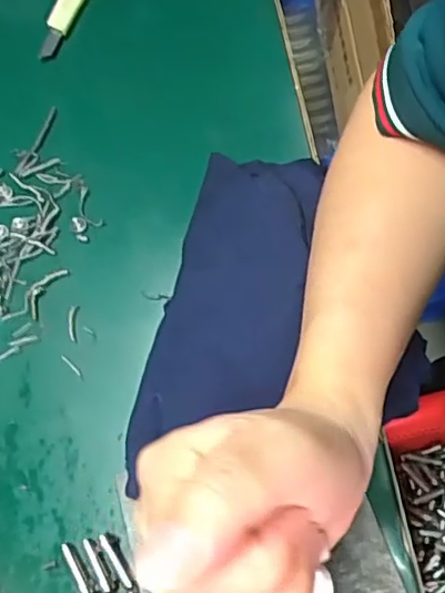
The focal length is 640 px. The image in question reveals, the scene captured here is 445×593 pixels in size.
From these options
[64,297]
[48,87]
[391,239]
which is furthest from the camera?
[48,87]

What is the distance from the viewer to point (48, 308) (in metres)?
0.361

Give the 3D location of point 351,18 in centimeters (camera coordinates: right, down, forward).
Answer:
(13.1, -28.4, 63.3)

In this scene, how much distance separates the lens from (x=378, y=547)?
11.28 inches

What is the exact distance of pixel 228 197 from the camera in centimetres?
35.1

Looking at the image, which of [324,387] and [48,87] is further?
[48,87]

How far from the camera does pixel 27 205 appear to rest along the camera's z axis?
0.392 metres

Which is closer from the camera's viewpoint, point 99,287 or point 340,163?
point 340,163

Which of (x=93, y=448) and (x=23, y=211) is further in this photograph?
(x=23, y=211)

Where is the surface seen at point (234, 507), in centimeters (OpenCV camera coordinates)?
(0.3, 5.4, 16.5)

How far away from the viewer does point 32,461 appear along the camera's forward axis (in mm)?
328

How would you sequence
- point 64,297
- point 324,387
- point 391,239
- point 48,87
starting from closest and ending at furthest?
point 324,387, point 391,239, point 64,297, point 48,87

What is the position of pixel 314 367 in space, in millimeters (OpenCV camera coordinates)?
(37, 28, 252)

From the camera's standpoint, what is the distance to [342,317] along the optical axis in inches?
10.41

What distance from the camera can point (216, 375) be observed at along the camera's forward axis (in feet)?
0.975

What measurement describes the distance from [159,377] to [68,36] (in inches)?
10.74

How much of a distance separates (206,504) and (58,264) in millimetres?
238

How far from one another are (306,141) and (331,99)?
1.302 ft

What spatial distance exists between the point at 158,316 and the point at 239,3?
0.789ft

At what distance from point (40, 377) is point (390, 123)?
222 millimetres

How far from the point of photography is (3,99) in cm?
43.9

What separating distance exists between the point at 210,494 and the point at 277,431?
0.033 meters

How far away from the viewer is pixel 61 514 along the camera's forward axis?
12.41 inches
